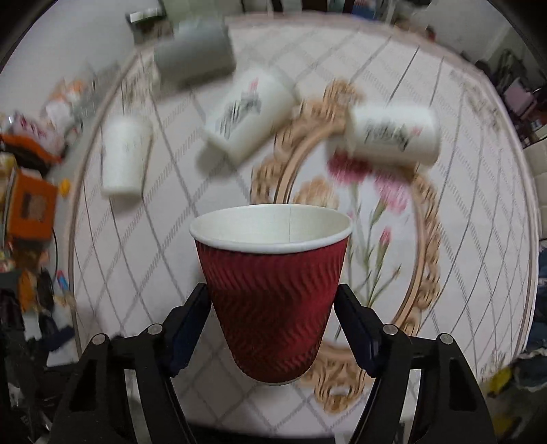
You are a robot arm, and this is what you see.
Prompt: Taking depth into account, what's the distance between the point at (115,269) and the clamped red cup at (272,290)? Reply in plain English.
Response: A straight line from the point at (115,269) to the clamped red cup at (272,290) would be 10.0 in long.

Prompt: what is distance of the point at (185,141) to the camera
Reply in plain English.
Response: Looking through the camera, the point at (185,141) is about 9.2 in away.

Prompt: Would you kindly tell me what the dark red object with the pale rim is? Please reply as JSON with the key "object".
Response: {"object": "cup"}

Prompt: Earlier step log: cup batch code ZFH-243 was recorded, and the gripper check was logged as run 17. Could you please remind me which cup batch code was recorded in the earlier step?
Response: It was ZFH-243.

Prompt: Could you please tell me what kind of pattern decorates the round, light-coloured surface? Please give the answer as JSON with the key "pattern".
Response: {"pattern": "pink flowers with green stems and tan scrollwork"}

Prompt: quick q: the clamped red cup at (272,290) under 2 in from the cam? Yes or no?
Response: no

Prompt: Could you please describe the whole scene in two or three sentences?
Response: A dark gripper holds a red cup with a pale rim above a round, light-coloured surface decorated with pink flowers and a tan scroll pattern. Several white or grey cups lie or stand towards the far side of the surface. Dark areas with patches of foliage and flowers are visible around its edges.

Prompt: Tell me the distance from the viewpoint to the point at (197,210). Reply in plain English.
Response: The picture puts the point at (197,210) at a depth of 8.6 in.

